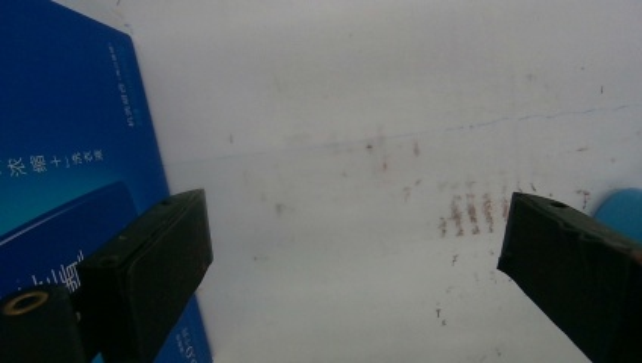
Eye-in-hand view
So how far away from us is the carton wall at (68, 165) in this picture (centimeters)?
around 14.5 cm
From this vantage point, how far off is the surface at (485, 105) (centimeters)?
around 21.7 cm
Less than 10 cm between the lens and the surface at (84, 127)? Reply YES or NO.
NO
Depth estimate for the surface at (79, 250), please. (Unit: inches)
around 5.7 in
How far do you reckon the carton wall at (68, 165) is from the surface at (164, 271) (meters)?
around 0.111 m
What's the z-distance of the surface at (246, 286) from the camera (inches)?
around 9.8 in
